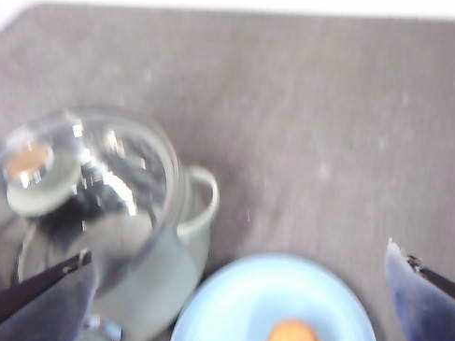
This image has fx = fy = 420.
To head to the plate at (222, 329), should the lid move down or up in the image?
a) up
b) down
Answer: b
Which way across the photo must the plate at (222, 329) be dragged so that it reaches the lid? Select right or left.
a) left
b) right
Answer: a
